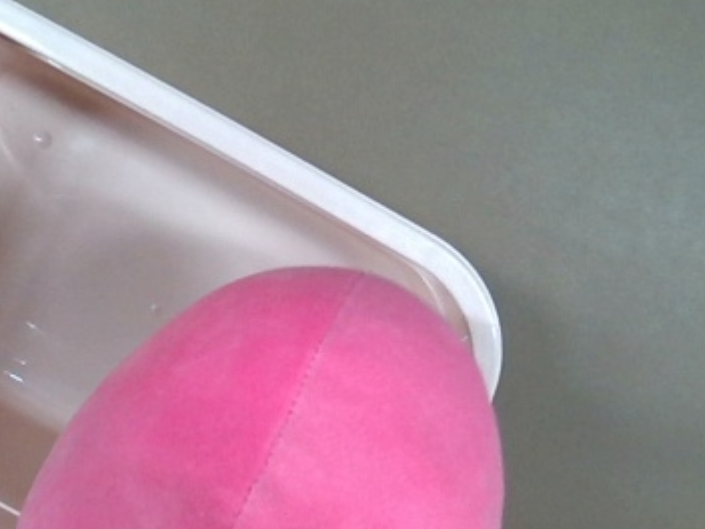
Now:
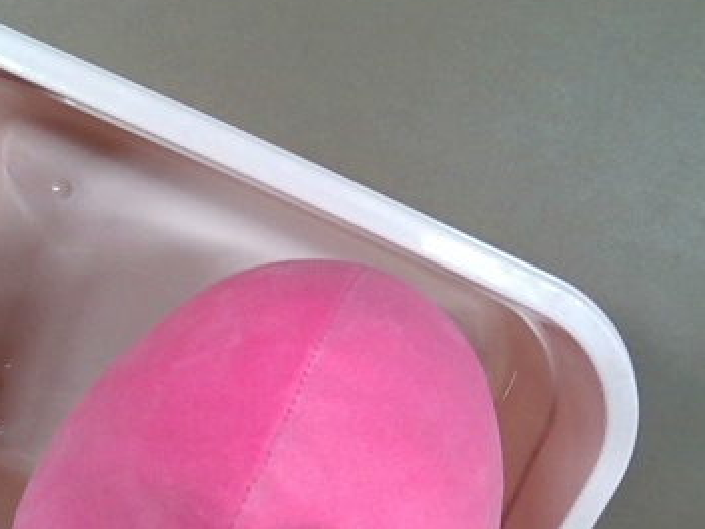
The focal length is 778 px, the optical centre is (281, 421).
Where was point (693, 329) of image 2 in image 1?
[601, 311]
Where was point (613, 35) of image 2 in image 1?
[542, 39]
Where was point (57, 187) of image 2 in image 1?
[38, 137]
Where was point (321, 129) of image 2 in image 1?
[277, 103]
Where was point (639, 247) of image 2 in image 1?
[556, 232]
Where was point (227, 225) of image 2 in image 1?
[188, 183]
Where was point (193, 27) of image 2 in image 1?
[168, 2]
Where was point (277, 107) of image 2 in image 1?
[239, 80]
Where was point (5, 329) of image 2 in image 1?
out of view
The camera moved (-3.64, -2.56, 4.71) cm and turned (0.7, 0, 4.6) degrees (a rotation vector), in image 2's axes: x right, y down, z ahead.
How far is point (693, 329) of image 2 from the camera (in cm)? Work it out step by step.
In image 1: (601, 311)
Lens distortion: small
With the camera's turn undone = (601, 311) rotated by (-0.7, 0, -4.6) degrees = (591, 295)
Disparity in x = 591 - 693 = -102 px
Pixels from centre = 591 - 281 = 310 px
Depth = (focal length * move right - pixels from centre * move ahead) / disparity = (778 * (-3.64) - 310 * 4.71) / (-102) = (-2831.92 - 1460.1) / (-102) = -4292.02 / (-102) = 42.1 cm
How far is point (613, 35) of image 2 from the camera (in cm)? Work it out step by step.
In image 1: (542, 39)
Lens distortion: small
With the camera's turn undone = (542, 39) rotated by (-0.7, 0, -4.6) degrees = (510, 31)
Disparity in x = 510 - 613 = -103 px
Pixels from centre = 510 - 281 = 229 px
Depth = (focal length * move right - pixels from centre * move ahead) / disparity = (778 * (-3.64) - 229 * 4.71) / (-103) = (-2831.92 - 1078.59) / (-103) = -3910.51 / (-103) = 38.0 cm
